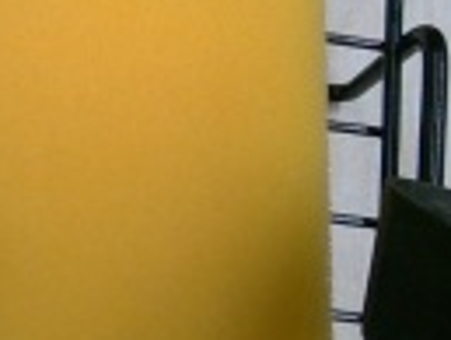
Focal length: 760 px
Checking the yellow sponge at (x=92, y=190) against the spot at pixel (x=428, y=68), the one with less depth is the yellow sponge at (x=92, y=190).
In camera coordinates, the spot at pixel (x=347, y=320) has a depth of 7.0 inches.
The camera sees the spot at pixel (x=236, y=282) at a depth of 4.4 inches.
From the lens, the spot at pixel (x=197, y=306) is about 4.3 inches away.
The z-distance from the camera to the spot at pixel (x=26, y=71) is 4.4 inches.
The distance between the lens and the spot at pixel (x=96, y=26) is 4.5 inches.
